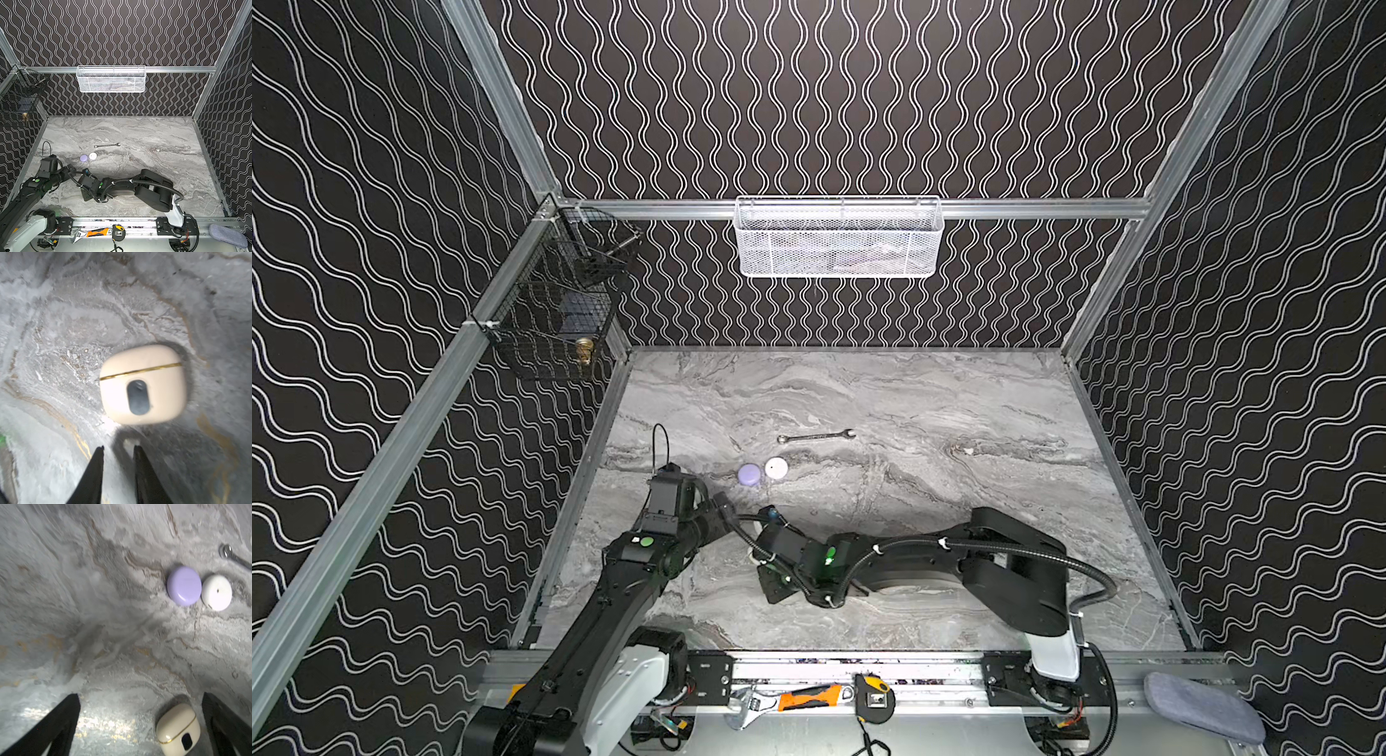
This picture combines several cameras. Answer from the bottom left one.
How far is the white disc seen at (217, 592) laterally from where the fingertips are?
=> 108 mm to the right.
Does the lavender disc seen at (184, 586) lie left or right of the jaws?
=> Right.
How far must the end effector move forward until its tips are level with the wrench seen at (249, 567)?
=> 210 mm.
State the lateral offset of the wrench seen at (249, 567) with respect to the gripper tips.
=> 203 mm to the right.
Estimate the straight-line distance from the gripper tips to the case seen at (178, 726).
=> 100 mm.
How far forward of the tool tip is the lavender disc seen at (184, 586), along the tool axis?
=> 119 mm.
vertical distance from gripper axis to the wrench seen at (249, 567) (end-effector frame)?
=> 55 mm up.
